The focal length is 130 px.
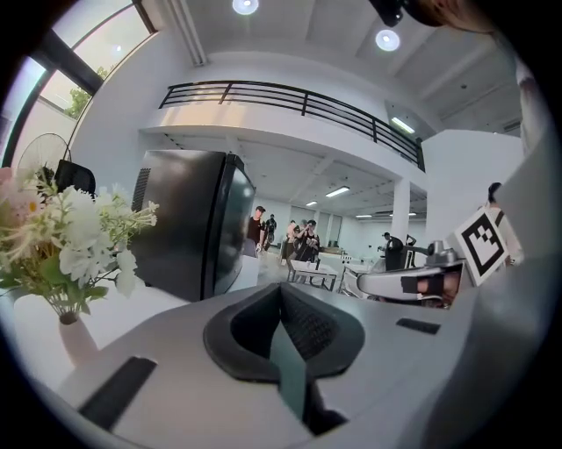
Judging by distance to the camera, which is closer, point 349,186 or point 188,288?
point 188,288

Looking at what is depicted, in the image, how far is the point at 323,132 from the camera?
1800 millimetres

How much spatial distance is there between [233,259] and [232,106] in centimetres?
240.7

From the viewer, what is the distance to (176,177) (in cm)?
33.7

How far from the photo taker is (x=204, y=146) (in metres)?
2.759

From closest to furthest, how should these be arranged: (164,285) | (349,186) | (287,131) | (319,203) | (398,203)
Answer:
(164,285) → (287,131) → (398,203) → (349,186) → (319,203)

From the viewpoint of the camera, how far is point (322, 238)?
5241 millimetres

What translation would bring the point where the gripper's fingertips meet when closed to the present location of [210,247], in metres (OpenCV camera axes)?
(-0.201, 0.025, 0.234)

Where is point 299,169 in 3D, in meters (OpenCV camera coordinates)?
(0.561, -1.338, 3.357)

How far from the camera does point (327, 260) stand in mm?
4021

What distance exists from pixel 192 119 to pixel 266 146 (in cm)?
148.3

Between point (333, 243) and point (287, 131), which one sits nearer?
point (287, 131)

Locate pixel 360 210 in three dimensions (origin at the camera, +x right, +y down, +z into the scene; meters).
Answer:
(3.299, -0.400, 4.832)

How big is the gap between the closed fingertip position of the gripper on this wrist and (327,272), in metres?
2.054

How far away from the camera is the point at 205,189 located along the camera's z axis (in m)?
0.339

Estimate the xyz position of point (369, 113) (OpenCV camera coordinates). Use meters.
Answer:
(2.053, -2.422, 2.150)

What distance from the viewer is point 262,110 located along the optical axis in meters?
1.729

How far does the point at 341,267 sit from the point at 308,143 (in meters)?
3.844

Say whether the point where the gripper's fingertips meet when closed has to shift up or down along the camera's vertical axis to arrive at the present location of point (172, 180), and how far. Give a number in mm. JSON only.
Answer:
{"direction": "up", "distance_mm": 177}

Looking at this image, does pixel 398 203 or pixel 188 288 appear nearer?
pixel 188 288

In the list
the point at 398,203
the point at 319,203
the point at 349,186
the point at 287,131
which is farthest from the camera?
the point at 319,203

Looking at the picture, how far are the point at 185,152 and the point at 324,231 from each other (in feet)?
17.878

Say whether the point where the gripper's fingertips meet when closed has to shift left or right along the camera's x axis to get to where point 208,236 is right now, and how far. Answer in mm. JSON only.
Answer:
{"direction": "left", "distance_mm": 204}

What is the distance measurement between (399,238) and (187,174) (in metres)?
2.994

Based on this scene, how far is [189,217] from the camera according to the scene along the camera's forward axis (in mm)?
336

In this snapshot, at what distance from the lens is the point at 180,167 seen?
33.7 centimetres

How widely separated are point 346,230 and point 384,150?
3977mm
